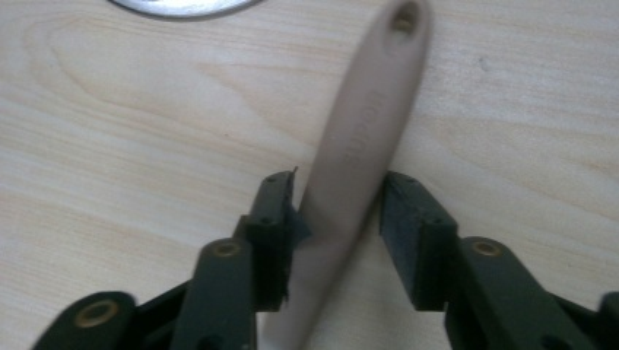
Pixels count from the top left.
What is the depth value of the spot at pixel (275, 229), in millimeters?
71 mm.
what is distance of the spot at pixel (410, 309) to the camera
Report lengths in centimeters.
12.1 cm.
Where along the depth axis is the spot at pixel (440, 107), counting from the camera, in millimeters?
111 mm.
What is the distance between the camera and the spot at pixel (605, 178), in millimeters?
103 mm.
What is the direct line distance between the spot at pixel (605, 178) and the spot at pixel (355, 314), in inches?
3.9 in.
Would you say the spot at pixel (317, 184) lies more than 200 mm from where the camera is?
No.
